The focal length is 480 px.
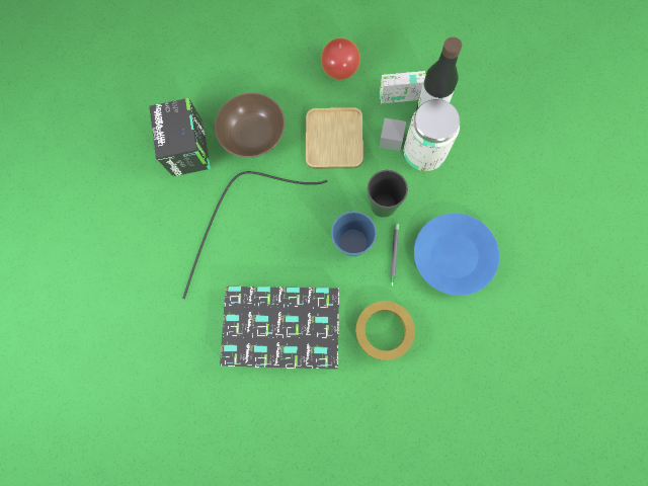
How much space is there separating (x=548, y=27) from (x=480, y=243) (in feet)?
1.73

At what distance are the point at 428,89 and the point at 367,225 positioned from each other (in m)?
0.28

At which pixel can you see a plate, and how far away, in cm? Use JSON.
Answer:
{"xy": [457, 254], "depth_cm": 93.9}

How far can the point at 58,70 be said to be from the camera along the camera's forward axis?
1.08 m

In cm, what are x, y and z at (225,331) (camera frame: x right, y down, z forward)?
(-18.5, 16.6, 89.3)

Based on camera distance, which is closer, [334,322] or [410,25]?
[334,322]

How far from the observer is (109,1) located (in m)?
1.12

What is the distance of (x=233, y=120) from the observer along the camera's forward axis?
3.346ft

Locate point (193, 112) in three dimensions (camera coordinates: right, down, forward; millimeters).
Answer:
(-263, -263, 962)

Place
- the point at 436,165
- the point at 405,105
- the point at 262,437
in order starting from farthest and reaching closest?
the point at 405,105 → the point at 436,165 → the point at 262,437

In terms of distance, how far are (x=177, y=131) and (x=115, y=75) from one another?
0.938 ft

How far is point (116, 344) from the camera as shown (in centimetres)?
92.9

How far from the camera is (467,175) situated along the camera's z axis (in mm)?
982

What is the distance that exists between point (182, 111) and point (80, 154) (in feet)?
0.90

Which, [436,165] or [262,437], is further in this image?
[436,165]

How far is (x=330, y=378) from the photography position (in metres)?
0.90

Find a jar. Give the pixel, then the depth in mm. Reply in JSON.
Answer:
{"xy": [431, 135], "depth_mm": 855}

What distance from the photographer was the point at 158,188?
1.00 metres

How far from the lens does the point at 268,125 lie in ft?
3.36

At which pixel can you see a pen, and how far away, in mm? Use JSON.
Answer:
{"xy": [394, 252], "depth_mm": 940}
